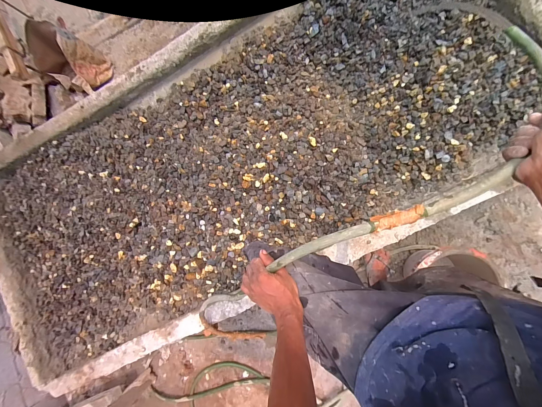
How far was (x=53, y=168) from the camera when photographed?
1.155 metres

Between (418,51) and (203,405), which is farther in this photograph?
(203,405)

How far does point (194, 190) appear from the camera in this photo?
42.89 inches

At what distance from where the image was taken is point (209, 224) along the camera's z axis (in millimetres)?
1057

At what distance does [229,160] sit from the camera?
104.6 centimetres

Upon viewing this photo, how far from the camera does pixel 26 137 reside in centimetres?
117.5

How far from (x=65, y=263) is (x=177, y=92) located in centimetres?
92.5

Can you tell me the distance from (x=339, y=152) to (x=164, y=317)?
1.012 metres

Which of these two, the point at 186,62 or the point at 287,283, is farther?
the point at 186,62

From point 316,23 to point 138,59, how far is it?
0.957m

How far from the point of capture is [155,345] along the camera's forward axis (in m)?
1.008

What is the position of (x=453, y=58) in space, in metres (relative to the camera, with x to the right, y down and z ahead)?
(0.652, -0.517, 0.890)

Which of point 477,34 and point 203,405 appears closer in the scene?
point 477,34

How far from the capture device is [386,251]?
3.434ft

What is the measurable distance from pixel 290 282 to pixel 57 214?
1.198 m

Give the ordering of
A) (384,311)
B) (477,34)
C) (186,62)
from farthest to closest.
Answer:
(186,62)
(477,34)
(384,311)

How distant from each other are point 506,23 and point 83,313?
6.525ft

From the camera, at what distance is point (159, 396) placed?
1213 millimetres

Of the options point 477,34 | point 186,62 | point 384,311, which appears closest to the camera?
point 384,311

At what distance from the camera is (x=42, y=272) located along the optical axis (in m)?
1.200

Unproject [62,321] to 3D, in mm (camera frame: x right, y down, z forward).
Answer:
(-953, 540, 1144)

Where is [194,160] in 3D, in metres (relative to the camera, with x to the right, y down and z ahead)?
(-0.328, -0.184, 1.077)

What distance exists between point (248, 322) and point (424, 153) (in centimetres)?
103.5
